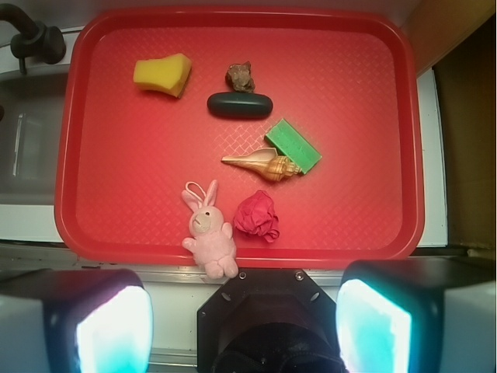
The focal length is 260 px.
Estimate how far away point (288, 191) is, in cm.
29.2
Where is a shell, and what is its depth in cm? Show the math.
Position in the image: (263, 165)
Edges: (258, 174), (269, 147)
Span in the image = √((269 − 258)² + (174 − 147)²) = 29 px
True span ≈ 3.2 cm
Distance = focal length × true span ÷ span in the image = 260 × 3.2 ÷ 29 = 28.7 cm
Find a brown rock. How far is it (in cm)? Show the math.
Position in the image: (241, 75)
Edges: (237, 64), (242, 91)
Span in the image = √((242 − 237)² + (91 − 64)²) = 27 px
True span ≈ 3.0 cm
Distance = focal length × true span ÷ span in the image = 260 × 3.0 ÷ 27 = 28.9 cm
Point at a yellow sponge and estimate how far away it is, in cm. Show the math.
Position in the image: (161, 74)
Edges: (135, 65), (188, 77)
Span in the image = √((188 − 135)² + (77 − 65)²) = 54 px
True span ≈ 6.0 cm
Distance = focal length × true span ÷ span in the image = 260 × 6.0 ÷ 54 = 28.9 cm
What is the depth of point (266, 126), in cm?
29.8
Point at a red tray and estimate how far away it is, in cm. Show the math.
Position in the image: (233, 15)
Edges: (61, 132), (419, 143)
Span in the image = √((419 − 61)² + (143 − 132)²) = 358 px
True span ≈ 41.4 cm
Distance = focal length × true span ÷ span in the image = 260 × 41.4 ÷ 358 = 30.1 cm
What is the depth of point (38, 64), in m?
0.311
